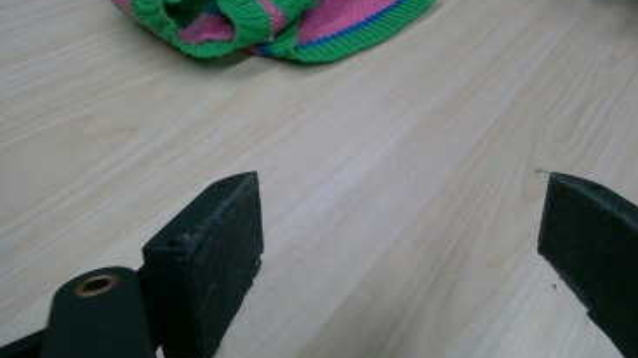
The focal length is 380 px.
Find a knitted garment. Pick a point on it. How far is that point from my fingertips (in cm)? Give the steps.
Where the fingertips would meet: at (400, 195), depth ≈ 11.4 cm
Knitted garment: at (331, 18), depth ≈ 25.4 cm
Forward = object depth - fingertip depth = 25.4 - 11.4 = 14.0 cm
Right of the fingertips ≈ -3.5 cm
Down from the fingertips ≈ -11.0 cm
Total distance = √(forward² + right² + down²) = √(14.0² + (-3.5)² + (-11.0)²) = 18.1 cm
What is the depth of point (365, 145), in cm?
19.4
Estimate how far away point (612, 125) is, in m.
0.23
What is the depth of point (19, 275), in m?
0.14
